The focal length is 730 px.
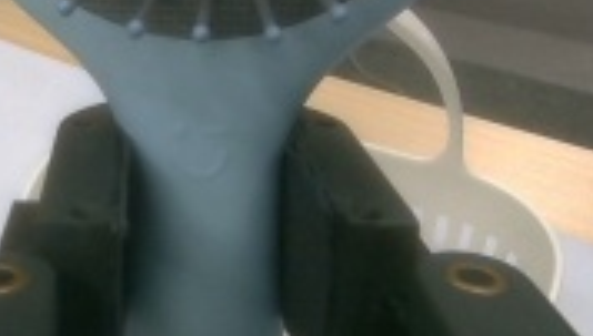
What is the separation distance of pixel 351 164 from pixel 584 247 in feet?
1.025

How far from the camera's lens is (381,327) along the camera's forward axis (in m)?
0.081

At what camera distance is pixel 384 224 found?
3.06 inches

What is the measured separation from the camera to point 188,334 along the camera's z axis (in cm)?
9.3

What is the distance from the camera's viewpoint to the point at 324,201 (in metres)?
0.082

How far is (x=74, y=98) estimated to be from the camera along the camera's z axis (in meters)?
0.447

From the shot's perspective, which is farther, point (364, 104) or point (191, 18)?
point (364, 104)

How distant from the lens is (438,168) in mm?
248

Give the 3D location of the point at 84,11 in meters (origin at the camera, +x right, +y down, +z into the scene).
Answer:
(-0.025, -0.019, 0.082)

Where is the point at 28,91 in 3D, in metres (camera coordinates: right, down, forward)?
(-0.175, -0.050, 0.452)

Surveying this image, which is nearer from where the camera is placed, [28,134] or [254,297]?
[254,297]

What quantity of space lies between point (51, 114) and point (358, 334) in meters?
0.390

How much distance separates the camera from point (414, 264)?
0.256ft

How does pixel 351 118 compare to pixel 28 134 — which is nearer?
pixel 28 134

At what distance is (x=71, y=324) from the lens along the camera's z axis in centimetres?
7.4

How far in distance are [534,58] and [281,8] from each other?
1.861 metres

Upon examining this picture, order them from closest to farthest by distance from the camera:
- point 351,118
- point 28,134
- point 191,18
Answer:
point 191,18 < point 28,134 < point 351,118

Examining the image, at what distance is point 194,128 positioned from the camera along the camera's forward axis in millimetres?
88

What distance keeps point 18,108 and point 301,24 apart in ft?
1.290

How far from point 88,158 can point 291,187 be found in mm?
25

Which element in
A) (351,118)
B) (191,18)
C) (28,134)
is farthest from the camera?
(351,118)

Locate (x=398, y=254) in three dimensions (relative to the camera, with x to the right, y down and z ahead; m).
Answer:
(0.010, 0.009, 0.079)

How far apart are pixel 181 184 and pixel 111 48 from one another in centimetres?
1.9
